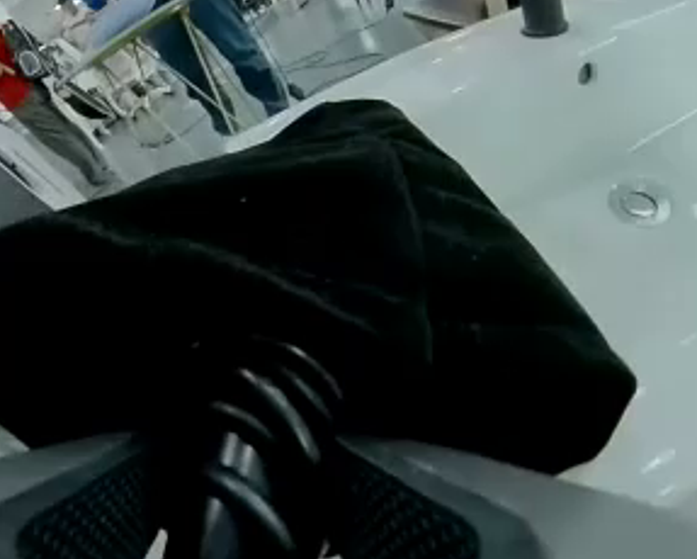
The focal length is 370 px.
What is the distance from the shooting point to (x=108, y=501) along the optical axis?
2.71 inches

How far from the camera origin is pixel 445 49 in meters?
0.344

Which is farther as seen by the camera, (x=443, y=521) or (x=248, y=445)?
(x=248, y=445)

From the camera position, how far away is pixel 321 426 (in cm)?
10.6

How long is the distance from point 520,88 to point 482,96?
0.120ft

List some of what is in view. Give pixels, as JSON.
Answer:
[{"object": "bag", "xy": [297, 273]}]

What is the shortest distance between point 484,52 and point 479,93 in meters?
0.068

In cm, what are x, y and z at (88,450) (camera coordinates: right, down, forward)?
(-6.2, 4.5, 7.1)

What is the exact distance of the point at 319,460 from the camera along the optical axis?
0.104 m

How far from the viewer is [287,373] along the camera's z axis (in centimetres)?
10.6

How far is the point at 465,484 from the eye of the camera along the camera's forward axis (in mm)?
77

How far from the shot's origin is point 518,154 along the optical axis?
32.1 cm

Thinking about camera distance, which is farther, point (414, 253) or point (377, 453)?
point (414, 253)

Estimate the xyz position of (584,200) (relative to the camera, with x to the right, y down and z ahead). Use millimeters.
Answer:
(228, -70, 332)

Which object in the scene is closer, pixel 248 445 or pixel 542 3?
pixel 248 445

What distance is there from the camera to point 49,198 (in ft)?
3.072

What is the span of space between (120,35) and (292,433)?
0.906 m

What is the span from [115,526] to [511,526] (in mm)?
92
